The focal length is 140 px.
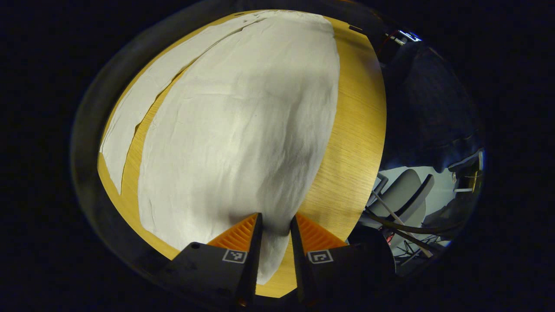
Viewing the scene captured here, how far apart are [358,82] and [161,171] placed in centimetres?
31.4

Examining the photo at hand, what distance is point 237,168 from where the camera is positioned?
142 millimetres

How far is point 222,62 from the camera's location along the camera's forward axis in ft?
0.521

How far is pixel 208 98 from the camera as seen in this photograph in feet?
0.498

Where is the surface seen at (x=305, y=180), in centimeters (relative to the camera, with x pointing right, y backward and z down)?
(2.9, -13.8, 2.6)

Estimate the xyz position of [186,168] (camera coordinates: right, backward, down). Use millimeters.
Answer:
(-110, -142, 14)

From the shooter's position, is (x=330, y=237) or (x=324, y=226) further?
(x=324, y=226)

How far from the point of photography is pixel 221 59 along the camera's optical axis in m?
0.159

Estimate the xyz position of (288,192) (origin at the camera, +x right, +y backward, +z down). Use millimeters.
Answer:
(12, -137, 40)

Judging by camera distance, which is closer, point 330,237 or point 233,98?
point 330,237

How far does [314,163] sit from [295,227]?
7.5 centimetres

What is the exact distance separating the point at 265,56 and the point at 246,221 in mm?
250

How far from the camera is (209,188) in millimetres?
140

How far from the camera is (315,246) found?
0.079 metres

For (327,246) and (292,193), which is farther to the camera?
(292,193)

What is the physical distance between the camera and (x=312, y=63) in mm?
152

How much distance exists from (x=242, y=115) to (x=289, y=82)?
0.078 m

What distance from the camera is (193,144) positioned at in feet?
0.475

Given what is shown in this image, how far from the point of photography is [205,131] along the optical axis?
14.7cm

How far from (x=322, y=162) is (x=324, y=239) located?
86 mm

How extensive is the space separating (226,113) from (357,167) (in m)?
0.166
